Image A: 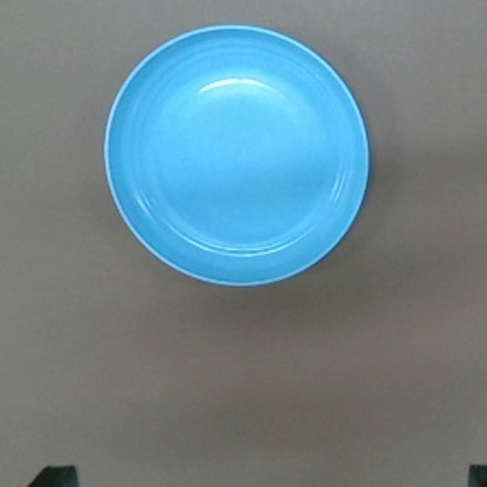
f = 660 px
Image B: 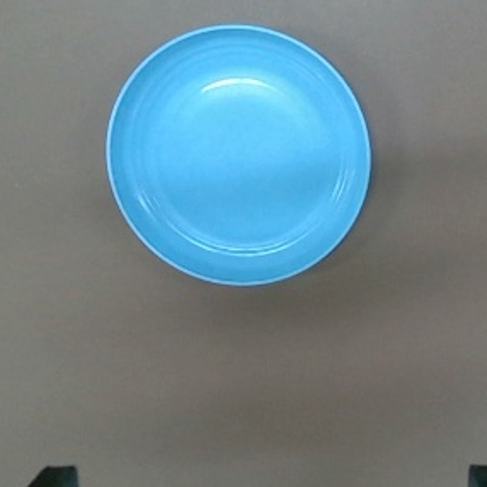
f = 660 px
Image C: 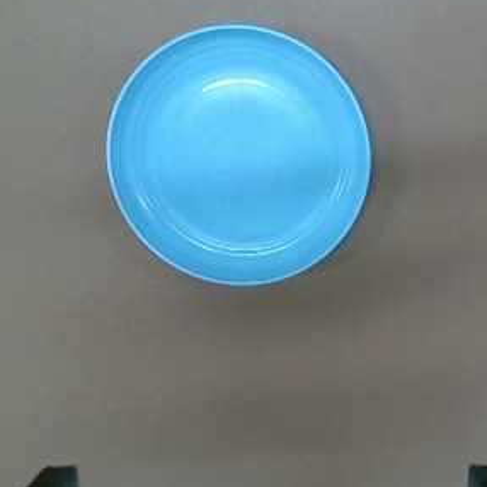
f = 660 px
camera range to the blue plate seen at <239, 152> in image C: 51.3 centimetres
